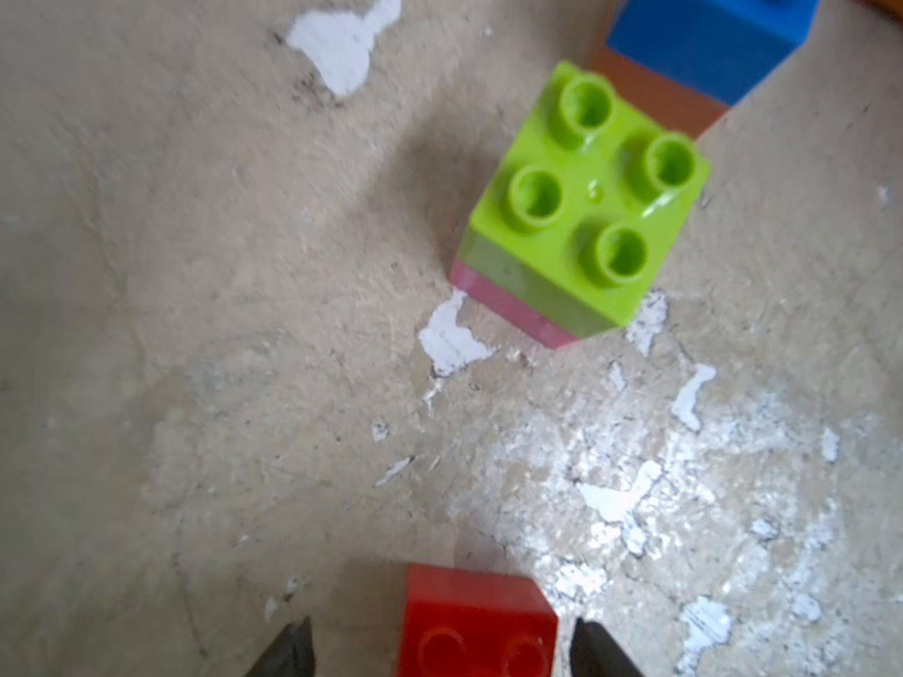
**Suppose a hand passes sideways just in front of the lens, blocking the red cube at pixel (x=479, y=627) later than the blue cube at pixel (x=708, y=29). From which side, right or left, did it enter?**
right

**Would a sideways shift to the camera's right take the gripper away from or toward the blue cube at pixel (x=708, y=29)?**
toward

